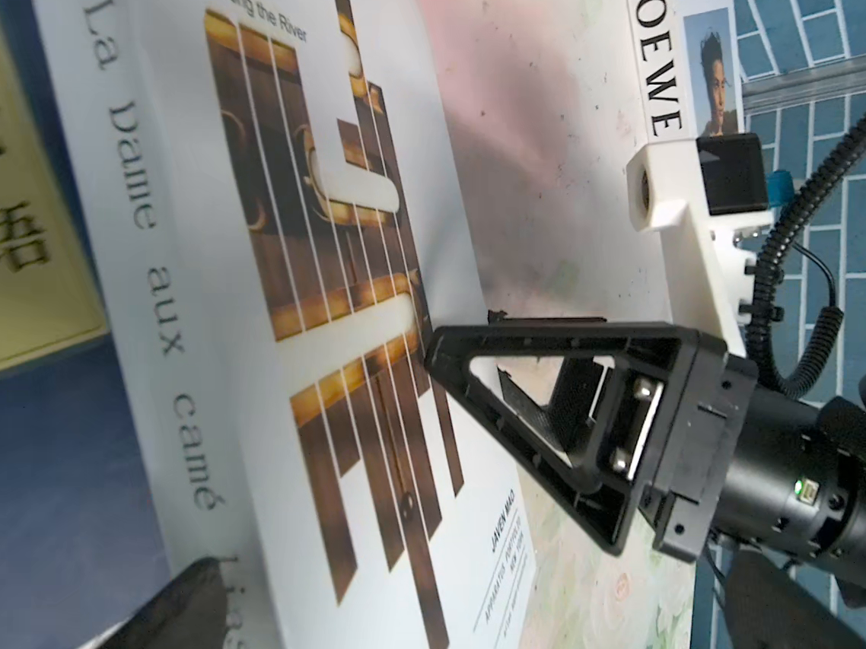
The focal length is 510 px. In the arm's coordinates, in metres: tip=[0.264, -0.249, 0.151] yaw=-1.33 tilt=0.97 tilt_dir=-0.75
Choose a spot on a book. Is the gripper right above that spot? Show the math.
Book: at (237, 39)
Spot straight below the gripper: (354, 524)
Error right in the image ≈ -0.019 m
Error up in the image ≈ 0.099 m
Image right, in the arm's axes = (cos(yaw), sin(yaw)) = (cos(-1.33), sin(-1.33)) = (0.238, -0.971)
Image up, in the arm's axes = (-sin(yaw), cos(yaw)) = (0.971, 0.238)
Move = error right × image right + error up × image up = -0.019 × (0.238, -0.971) + 0.099 × (0.971, 0.238) = (0.092, 0.042) m
New position = tip + move = (0.264, -0.249) + (0.092, 0.042) = (0.356, -0.207) m
Length of the move = √(0.092² + 0.042²) = 0.101 m
Lined up (within 0.02 m)? 0.101 ≥ 0.02, so no
